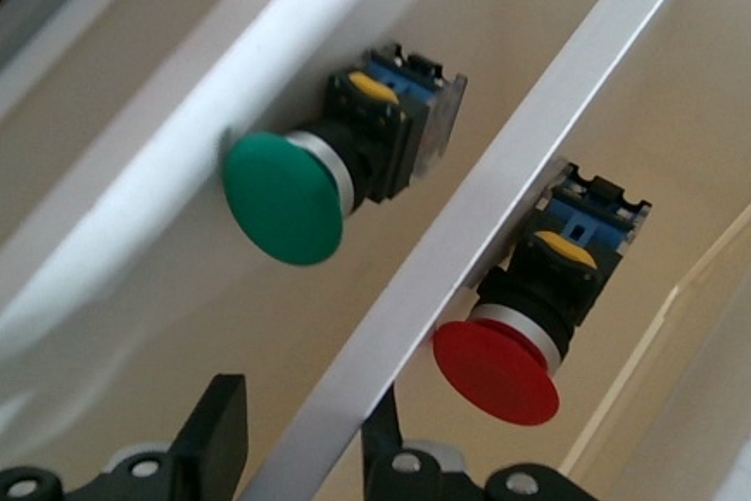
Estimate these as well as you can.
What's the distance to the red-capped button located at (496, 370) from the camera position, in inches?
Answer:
6.8 in.
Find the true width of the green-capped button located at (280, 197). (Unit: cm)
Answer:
3.9 cm.
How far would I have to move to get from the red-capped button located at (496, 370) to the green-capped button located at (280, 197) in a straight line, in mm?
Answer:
72 mm.
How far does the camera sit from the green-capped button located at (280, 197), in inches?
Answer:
6.8 in.
